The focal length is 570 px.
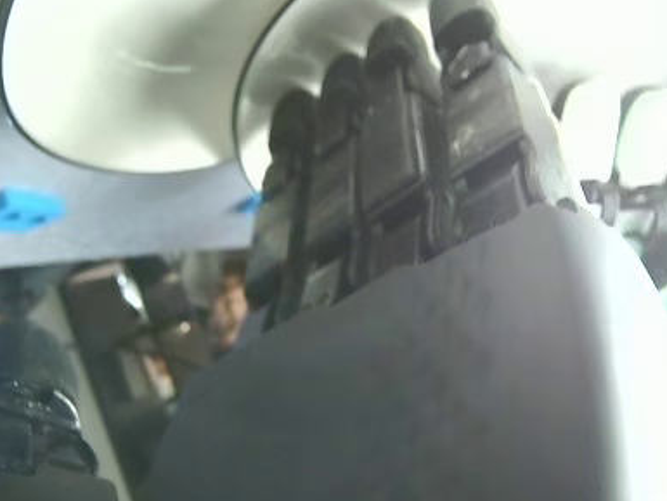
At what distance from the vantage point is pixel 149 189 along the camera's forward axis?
325 millimetres

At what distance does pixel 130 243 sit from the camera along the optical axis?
0.448 meters

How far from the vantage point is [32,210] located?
25.0 cm

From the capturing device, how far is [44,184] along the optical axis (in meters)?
0.247

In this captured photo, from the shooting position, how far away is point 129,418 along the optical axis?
2.237 metres

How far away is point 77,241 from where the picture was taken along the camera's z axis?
36.8cm
